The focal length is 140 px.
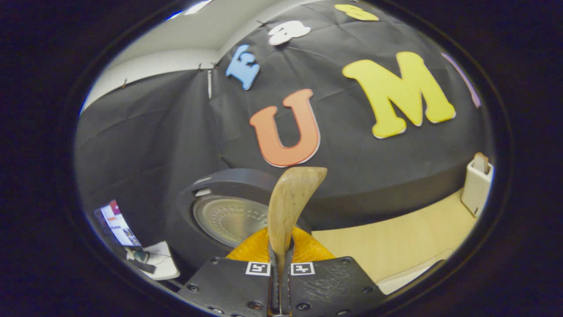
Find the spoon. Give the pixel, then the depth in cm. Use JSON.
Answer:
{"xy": [290, 207], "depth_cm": 9.1}

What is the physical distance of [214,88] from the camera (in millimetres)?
768

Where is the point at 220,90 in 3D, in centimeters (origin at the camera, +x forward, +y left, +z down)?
(74.8, 38.1, -59.9)

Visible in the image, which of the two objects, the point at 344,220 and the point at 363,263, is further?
the point at 344,220

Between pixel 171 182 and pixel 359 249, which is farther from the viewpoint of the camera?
pixel 171 182

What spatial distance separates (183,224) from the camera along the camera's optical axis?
659 mm

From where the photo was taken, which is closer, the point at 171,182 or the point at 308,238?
the point at 308,238

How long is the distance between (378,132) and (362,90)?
17.0 centimetres

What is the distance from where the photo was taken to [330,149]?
0.493 meters

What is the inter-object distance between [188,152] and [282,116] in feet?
1.822

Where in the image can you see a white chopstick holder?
[477,182]

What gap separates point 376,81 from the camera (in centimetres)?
30.1

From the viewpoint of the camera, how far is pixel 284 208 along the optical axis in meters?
0.091

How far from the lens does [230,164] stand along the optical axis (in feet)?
2.642

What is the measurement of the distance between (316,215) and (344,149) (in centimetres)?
36.0

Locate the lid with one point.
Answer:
[228,211]

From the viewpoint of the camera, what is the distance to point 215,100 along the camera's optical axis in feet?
2.520

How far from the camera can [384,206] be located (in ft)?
1.422

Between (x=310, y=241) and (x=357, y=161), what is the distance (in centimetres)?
43.6

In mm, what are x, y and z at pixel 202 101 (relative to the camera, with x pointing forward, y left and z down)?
(747, 494, -519)
